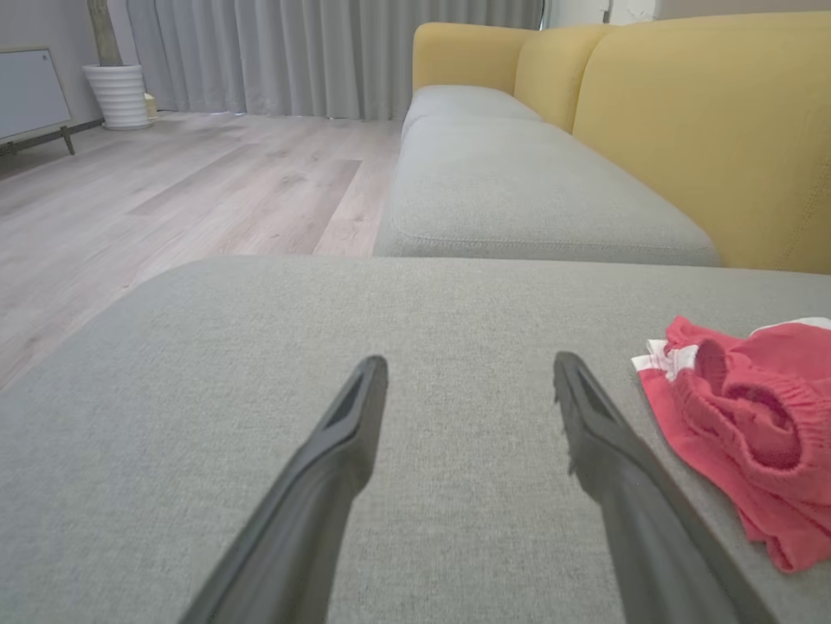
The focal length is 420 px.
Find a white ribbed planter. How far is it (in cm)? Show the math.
Location: (119, 95)
Opposite edges: (96, 100), (145, 91)
Span in pixels = sqrt((145 - 96)^2 + (100 - 91)^2) = 50 px
Actual span: about 28.5 cm
Depth = focal length * actual span / span in pixels = 420 * 28.5 / 50 = 239.4 cm
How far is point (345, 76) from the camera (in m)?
3.274
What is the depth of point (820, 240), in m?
0.609
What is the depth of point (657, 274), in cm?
46.3
